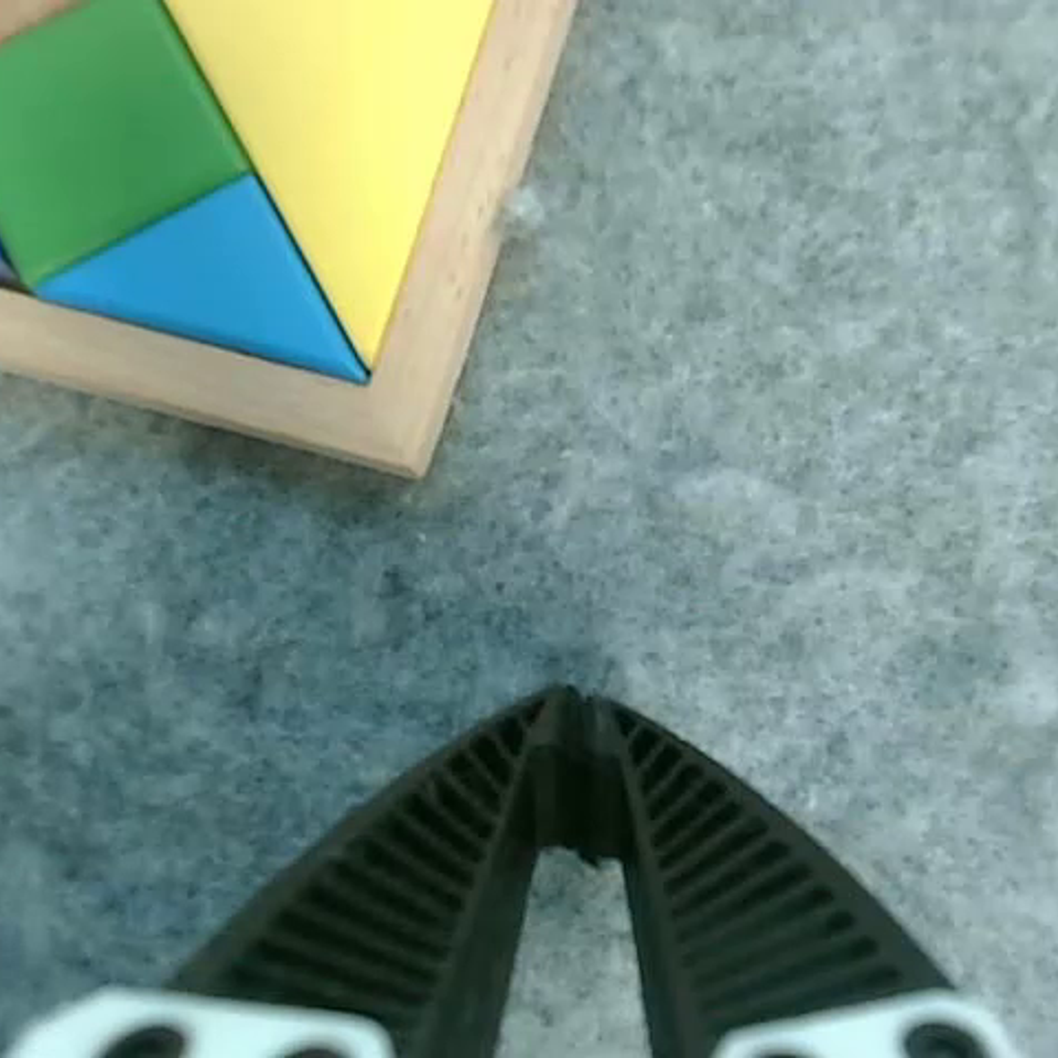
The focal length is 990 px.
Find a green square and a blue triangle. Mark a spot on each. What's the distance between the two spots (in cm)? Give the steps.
Green square: at (87, 131), depth ≈ 13.4 cm
Blue triangle: at (214, 274), depth ≈ 13.1 cm
Gap across the image ≈ 2.7 cm
Depth gap = 13.4 − 13.1 = 0.3 cm
Straight-line distance = √(gap across the image² + depth gap²) = √(2.7² + 0.3²) = 2.7 cm
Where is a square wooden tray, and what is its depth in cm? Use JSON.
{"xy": [382, 424], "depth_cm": 13.0}
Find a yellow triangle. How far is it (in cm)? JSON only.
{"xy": [338, 89], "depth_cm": 13.6}
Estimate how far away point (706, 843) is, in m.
0.096
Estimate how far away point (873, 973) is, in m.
0.082
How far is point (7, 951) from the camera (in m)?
0.125
